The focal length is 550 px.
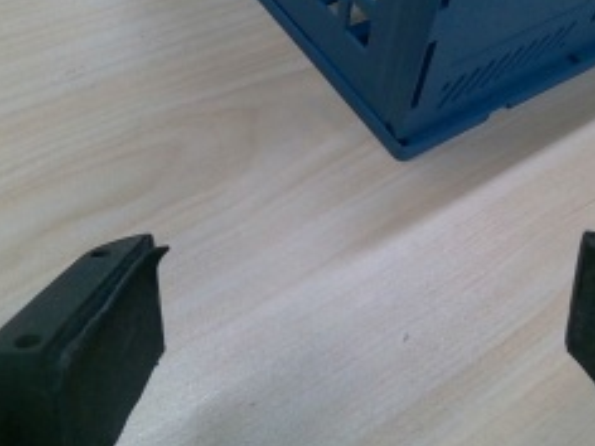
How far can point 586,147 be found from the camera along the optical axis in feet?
0.623

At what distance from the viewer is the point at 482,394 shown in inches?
5.67

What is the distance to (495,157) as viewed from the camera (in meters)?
0.185

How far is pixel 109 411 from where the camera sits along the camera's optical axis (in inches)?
3.02

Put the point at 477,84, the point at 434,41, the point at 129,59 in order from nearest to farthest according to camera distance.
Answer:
the point at 434,41, the point at 477,84, the point at 129,59

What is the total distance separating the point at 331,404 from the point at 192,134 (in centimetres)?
9.8

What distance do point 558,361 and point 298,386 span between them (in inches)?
2.86

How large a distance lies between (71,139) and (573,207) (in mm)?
166

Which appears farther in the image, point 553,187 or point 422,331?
point 553,187

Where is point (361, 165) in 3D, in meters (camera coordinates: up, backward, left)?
(0.019, -0.181, -0.021)

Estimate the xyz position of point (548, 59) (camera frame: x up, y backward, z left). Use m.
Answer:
(0.058, -0.190, -0.089)

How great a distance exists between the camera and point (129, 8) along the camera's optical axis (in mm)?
215

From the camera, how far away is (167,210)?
16.9cm

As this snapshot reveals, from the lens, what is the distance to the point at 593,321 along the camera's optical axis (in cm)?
8.9

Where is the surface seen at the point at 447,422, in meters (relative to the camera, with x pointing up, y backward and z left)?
(-0.052, -0.140, -0.039)

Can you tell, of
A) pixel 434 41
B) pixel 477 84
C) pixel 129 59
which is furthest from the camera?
pixel 129 59

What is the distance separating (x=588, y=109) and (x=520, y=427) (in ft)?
0.404

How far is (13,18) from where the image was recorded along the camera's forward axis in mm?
209

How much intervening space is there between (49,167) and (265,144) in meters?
0.069

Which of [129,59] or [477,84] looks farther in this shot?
[129,59]

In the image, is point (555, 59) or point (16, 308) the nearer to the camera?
point (16, 308)

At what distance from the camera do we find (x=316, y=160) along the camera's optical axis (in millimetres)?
182
